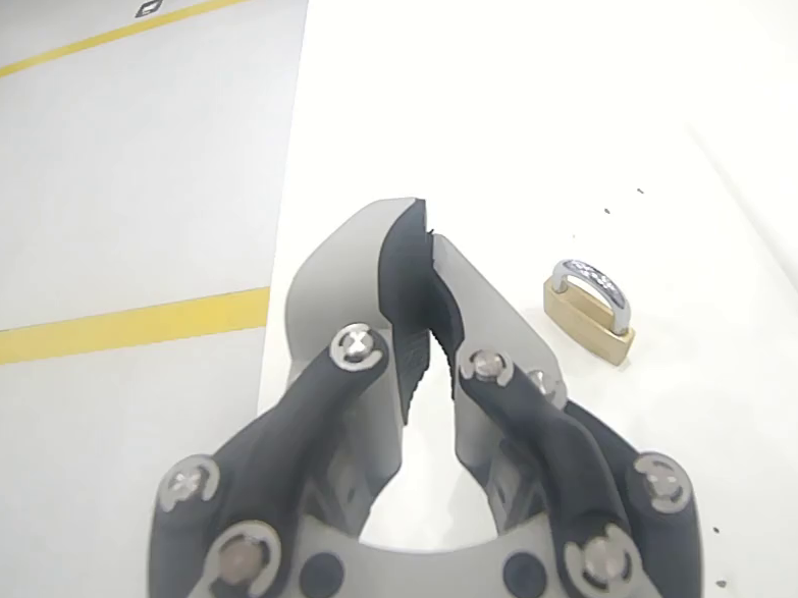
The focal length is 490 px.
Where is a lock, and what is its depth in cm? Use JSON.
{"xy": [589, 315], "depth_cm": 21.6}
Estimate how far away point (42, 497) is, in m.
0.998
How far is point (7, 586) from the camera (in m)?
0.912
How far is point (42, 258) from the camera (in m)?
1.364
